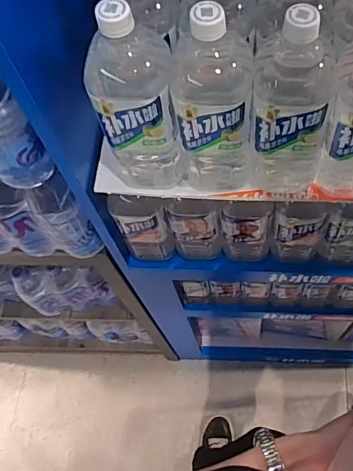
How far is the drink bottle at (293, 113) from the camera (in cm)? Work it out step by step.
Edges: (294, 4), (293, 198)
Real span ≈ 20.7 cm
Span in pixels = √((294 - 293)² + (198 - 4)²) = 194 px
Focal length ≈ 450 px
Distance from the camera = focal length · real span / span in pixels = 450 · 20.7 / 194 = 48.0 cm
